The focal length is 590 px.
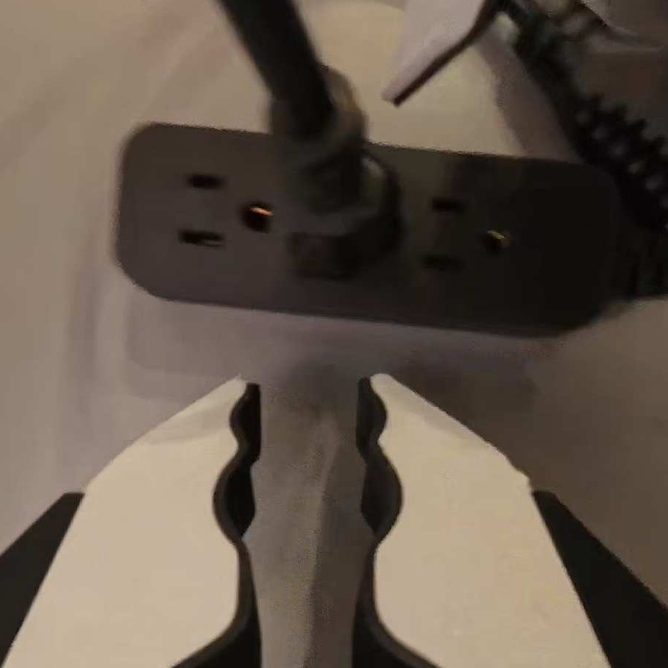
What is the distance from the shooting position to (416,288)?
0.473ft

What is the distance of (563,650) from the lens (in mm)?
64

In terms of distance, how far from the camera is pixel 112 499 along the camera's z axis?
0.284 feet

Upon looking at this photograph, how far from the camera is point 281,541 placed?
158mm

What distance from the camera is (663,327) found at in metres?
0.169

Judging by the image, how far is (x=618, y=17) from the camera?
0.591 feet

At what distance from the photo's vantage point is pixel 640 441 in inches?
6.48

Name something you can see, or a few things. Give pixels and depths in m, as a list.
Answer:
- power strip (538, 276): 0.145 m
